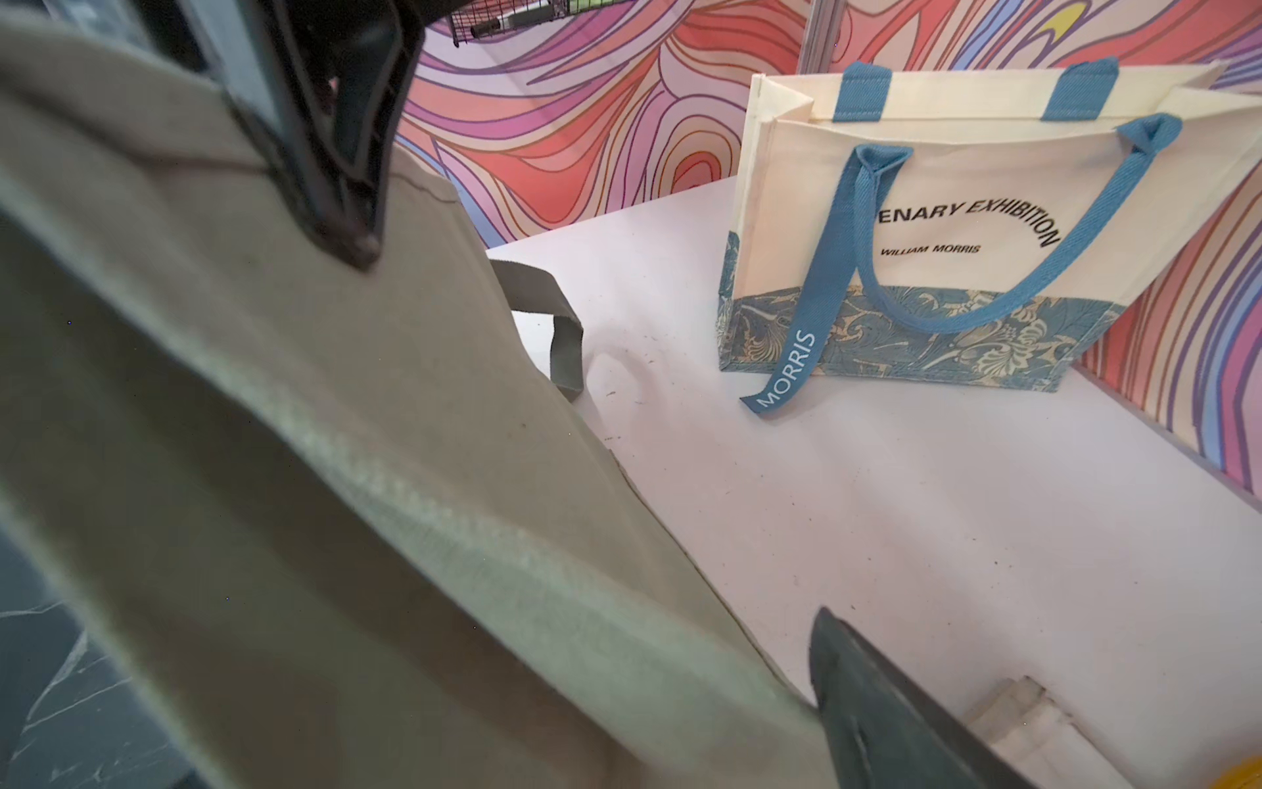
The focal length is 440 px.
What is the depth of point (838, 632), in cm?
8.8
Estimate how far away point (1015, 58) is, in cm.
48.3
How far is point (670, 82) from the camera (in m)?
0.660
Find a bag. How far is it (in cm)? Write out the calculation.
Location: (961, 212)
Endpoints: (987, 71), (992, 386)
Size in the image = sqrt((992 - 987)^2 + (386 - 71)^2) = 315 px
Actual size ≈ 28.2 cm
Distance = focal length * actual size / size in the image = 440 * 28.2 / 315 = 39.4 cm
